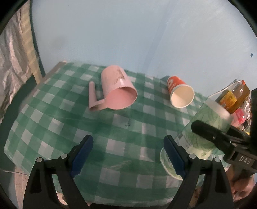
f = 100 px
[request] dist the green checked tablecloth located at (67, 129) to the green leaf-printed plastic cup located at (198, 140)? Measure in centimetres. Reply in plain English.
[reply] The estimated distance from the green leaf-printed plastic cup located at (198, 140) to the green checked tablecloth located at (67, 129) is 23.5 cm.
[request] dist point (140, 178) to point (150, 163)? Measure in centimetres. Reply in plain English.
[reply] The estimated distance from point (150, 163) to point (140, 178) is 4.0 cm.
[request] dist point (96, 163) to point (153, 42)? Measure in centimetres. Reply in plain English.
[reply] The estimated distance from point (153, 42) to point (96, 163) is 37.3 cm.
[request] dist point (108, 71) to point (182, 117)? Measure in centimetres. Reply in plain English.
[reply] The estimated distance from point (182, 117) to point (108, 71) is 26.1 cm.
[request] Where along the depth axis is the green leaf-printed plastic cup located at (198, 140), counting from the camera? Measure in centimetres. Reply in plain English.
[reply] The scene depth at the green leaf-printed plastic cup located at (198, 140) is 10.5 cm.
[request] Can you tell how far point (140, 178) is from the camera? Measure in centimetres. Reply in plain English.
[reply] The z-distance from the camera to point (140, 178) is 15.4 cm.
